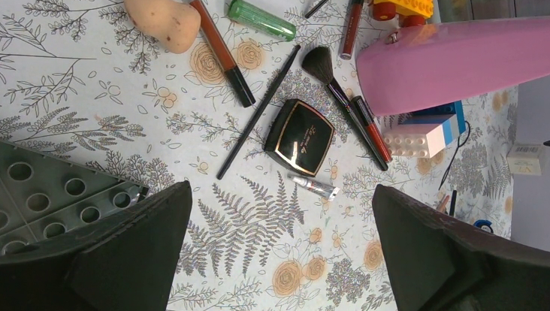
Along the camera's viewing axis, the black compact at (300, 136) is 0.33 m out.
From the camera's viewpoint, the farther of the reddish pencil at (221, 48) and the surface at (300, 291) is the surface at (300, 291).
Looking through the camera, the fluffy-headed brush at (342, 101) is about 0.37 m away.
